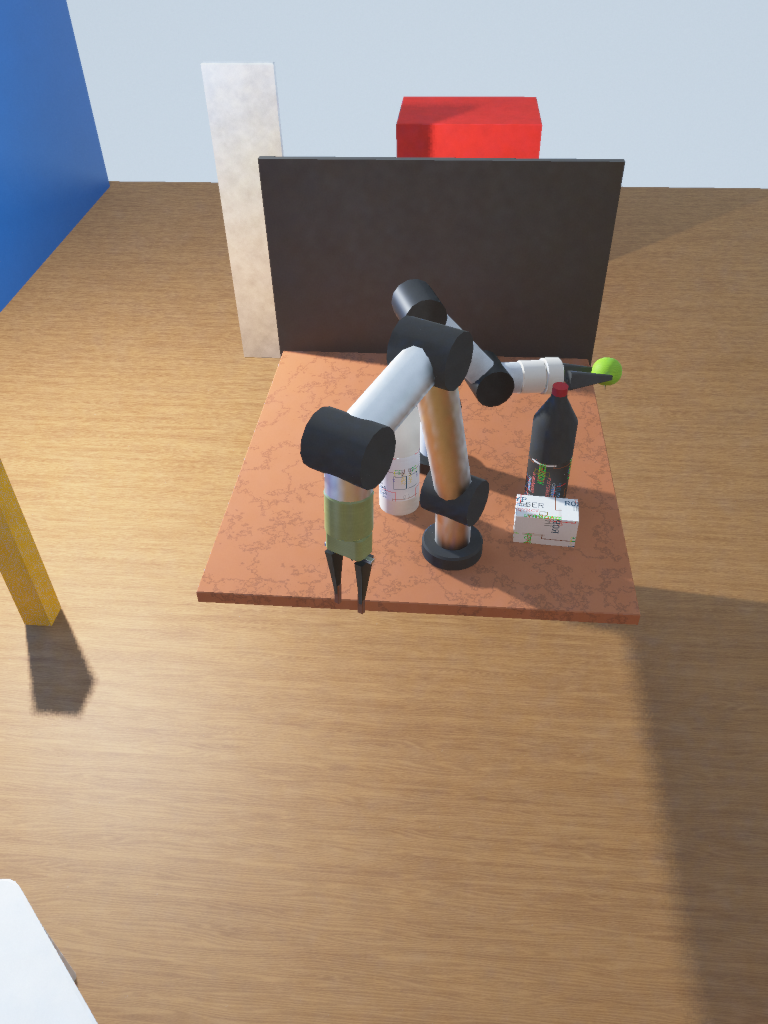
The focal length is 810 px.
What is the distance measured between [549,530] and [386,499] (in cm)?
34.9

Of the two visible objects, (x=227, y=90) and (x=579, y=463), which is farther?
(x=227, y=90)

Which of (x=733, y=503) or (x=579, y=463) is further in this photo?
(x=733, y=503)

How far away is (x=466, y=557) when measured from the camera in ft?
5.25

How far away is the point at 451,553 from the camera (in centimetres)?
160.6

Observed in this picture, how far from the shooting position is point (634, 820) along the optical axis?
212.5cm

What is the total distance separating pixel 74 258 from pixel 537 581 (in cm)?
435.4

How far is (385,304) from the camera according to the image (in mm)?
2182

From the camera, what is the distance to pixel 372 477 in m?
1.14

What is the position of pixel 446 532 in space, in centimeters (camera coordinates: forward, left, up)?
(158.6, -12.3, -4.0)

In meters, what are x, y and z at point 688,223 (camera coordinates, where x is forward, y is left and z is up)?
(5.187, -1.955, 1.853)

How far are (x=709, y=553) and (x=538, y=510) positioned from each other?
1.51 meters

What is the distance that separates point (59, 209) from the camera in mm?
5111

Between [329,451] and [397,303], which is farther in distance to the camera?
[397,303]

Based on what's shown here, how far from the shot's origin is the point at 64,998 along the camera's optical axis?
4.626 ft

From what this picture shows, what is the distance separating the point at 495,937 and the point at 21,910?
1054 millimetres

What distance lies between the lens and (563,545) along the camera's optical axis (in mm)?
1664
